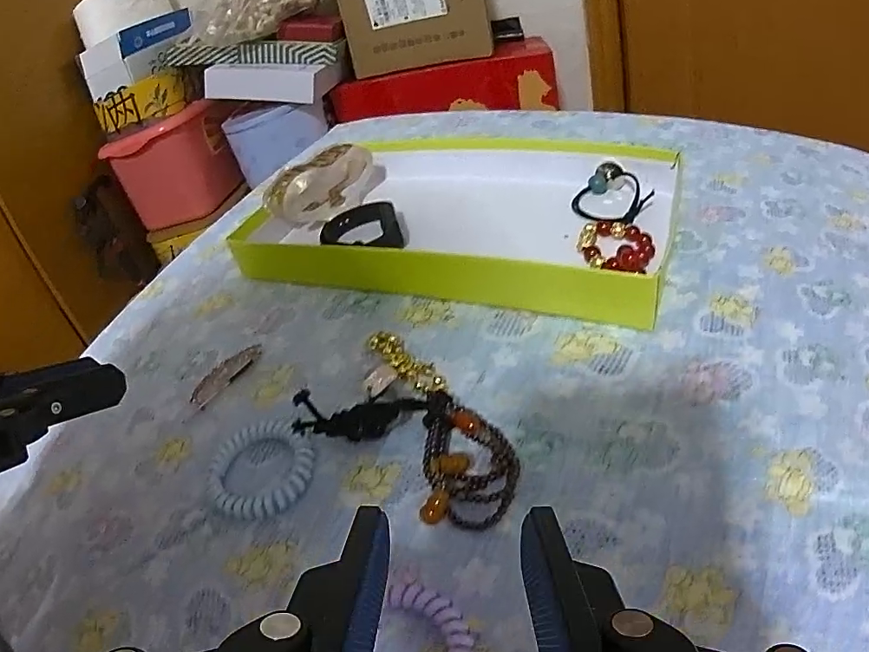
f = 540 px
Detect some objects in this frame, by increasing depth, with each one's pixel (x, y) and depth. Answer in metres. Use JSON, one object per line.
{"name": "brown beaded bracelet", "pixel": [448, 476], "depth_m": 0.206}
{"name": "light blue spiral bracelet", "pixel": [229, 504], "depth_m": 0.218}
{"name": "red beaded bracelet", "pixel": [637, 251], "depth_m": 0.272}
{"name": "yellow-green shallow box", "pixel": [528, 185], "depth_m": 0.363}
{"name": "pink plastic container", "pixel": [180, 168], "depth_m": 0.812}

